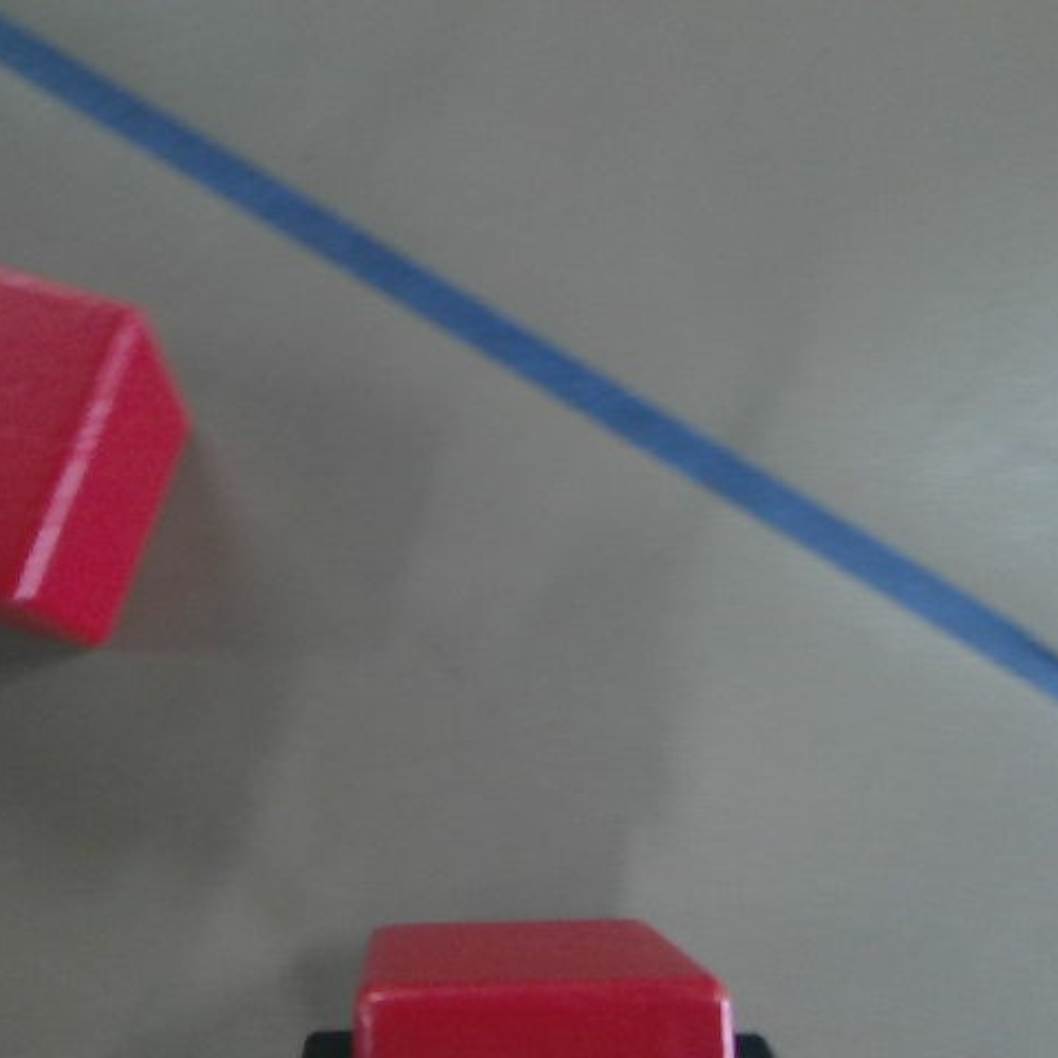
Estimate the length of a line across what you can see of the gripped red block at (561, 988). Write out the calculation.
Physical size: about 5.1 cm
Endpoints: (360, 988), (724, 988)
Apparent size = 724 - 360 = 364 px
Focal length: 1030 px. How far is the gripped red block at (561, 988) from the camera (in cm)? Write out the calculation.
Distance = focal length * physical size / apparent size = 1030 * 5.1 / 364 = 14.4 cm
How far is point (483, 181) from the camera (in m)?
0.23
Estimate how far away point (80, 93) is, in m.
0.22
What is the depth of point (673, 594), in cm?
21.4
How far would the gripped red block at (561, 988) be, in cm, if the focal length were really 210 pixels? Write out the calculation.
Distance = focal length * physical size / apparent size = 210 * 5.1 / 364 = 2.9 cm
